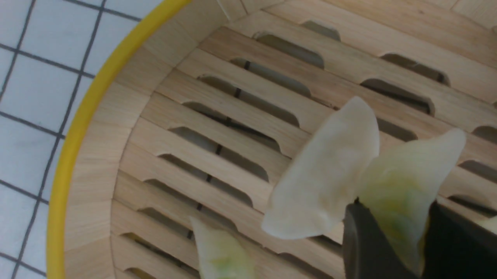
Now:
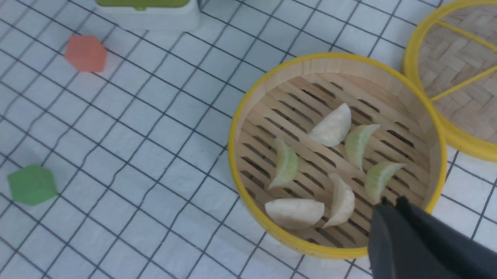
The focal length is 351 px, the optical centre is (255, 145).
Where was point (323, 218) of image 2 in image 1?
out of view
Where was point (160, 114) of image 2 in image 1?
out of view
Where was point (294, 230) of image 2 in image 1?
out of view
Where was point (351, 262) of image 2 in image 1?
out of view
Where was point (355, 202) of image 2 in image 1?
out of view
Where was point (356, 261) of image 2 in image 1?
out of view
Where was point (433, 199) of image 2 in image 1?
out of view
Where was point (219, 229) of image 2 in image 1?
out of view
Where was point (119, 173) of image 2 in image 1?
out of view
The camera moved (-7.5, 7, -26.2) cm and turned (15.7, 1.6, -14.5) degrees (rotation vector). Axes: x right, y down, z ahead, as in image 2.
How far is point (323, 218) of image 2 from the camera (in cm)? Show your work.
Same point in image 1: out of view, so can't triangulate
Depth by eye: about 37.4 cm
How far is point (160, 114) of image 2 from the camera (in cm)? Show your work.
Same point in image 1: out of view, so can't triangulate
Depth by eye: about 46.9 cm
